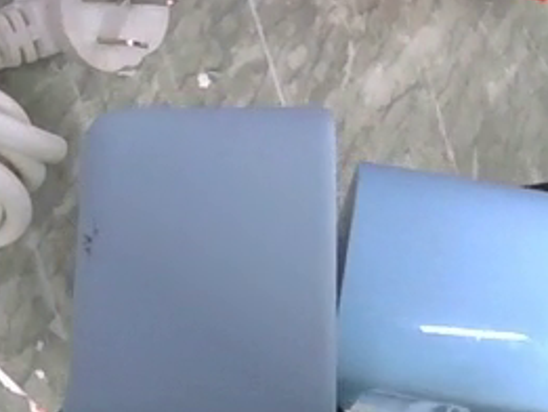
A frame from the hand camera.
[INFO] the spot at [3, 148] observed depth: 22.6 centimeters.
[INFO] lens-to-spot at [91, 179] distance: 9.5 centimeters.
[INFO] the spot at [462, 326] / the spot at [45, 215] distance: 20.1 centimeters.
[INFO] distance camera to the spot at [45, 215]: 27.9 centimeters.
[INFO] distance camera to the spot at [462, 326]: 10.0 centimeters.
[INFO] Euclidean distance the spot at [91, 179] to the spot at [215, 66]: 22.4 centimeters.
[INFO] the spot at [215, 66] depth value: 31.5 centimeters.
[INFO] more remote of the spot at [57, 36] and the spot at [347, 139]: The spot at [347, 139].
